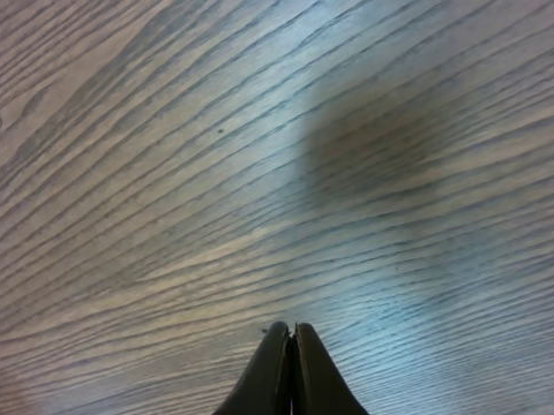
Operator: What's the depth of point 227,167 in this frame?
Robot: About 20.1cm from the camera.
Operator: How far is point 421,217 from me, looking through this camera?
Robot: The camera is 19.0cm from point 421,217.
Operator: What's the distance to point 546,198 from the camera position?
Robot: Looks like 17.6cm.
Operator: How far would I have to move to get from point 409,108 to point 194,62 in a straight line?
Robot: It comes to 10.7cm.
